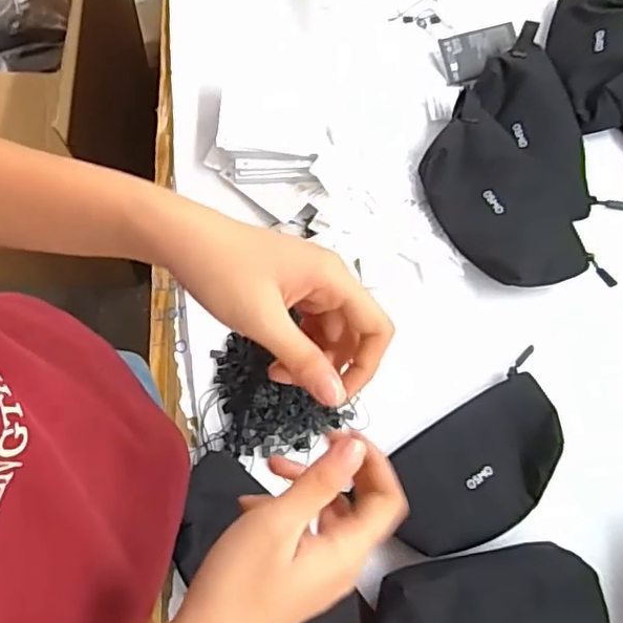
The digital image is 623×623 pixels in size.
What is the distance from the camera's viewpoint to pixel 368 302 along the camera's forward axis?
12.01 inches

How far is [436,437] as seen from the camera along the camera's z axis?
1.796 ft

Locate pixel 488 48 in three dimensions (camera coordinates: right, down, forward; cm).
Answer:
(19.1, -28.8, 69.7)

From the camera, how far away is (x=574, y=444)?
0.586 metres

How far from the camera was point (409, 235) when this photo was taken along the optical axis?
0.615m

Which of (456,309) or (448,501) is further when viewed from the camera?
(456,309)

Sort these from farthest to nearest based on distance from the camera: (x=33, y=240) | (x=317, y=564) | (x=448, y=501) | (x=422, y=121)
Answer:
(x=422, y=121) → (x=448, y=501) → (x=33, y=240) → (x=317, y=564)

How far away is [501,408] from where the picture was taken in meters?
0.552

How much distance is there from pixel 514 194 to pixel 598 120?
135 mm

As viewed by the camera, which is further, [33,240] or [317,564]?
[33,240]

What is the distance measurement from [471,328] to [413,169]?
17.3 centimetres

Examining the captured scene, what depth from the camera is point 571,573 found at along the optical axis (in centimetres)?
48.7

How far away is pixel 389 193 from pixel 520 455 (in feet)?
0.904

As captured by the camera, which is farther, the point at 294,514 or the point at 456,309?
the point at 456,309

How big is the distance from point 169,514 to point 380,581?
205mm

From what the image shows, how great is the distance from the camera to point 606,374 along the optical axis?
0.609 metres

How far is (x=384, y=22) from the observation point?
2.319 ft

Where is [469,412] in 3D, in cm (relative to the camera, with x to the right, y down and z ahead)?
(13.8, 9.0, 55.7)

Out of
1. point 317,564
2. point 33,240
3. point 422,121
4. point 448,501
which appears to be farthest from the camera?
point 422,121

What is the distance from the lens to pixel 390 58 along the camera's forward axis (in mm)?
690

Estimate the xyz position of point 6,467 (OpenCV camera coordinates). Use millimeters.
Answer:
(-120, 61, 229)

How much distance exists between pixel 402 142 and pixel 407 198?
68mm

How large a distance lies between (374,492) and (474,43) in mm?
558
